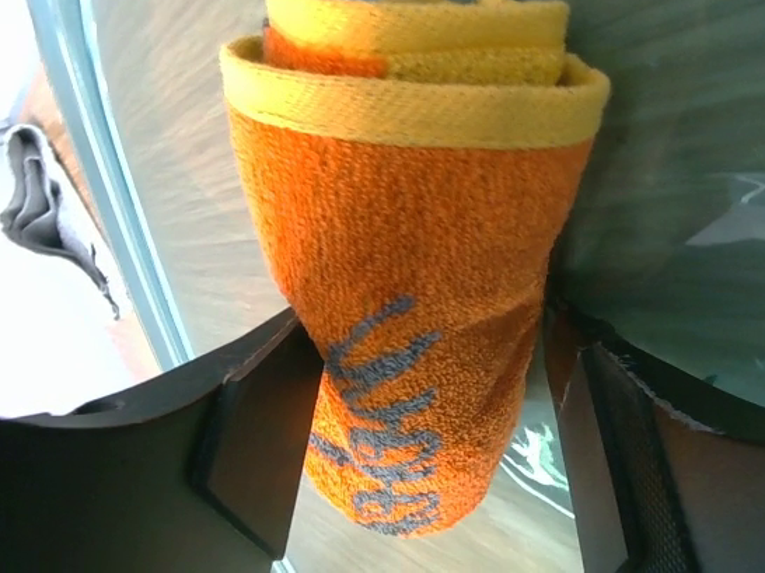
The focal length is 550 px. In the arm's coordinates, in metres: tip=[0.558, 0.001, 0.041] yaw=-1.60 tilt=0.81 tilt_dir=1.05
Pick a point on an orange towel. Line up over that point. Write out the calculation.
Orange towel: pixel (412, 128)
Spot straight below the gripper: (491, 266)
Offset right in the picture ≈ 0.031 m (measured in the arm's xy plane; from this camera angle, the point appears left of the landing spot)
Offset up in the picture ≈ 0.065 m
Picture right, in the arm's axes = (cos(yaw), sin(yaw)) = (cos(-1.60), sin(-1.60)) = (-0.029, -1.000)
Picture up, in the arm's axes = (-sin(yaw), cos(yaw)) = (1.000, -0.029)
Move = offset right × picture right + offset up × picture up = 0.031 × (-0.029, -1.000) + 0.065 × (1.000, -0.029) = (0.064, -0.033) m
Target = tip + move = (0.558, 0.001) + (0.064, -0.033) = (0.622, -0.032) m
Distance to move = √(0.064² + (-0.033)²) = 0.072 m
Lined up already (within 0.02 m)? 0.072 ≥ 0.02, so no
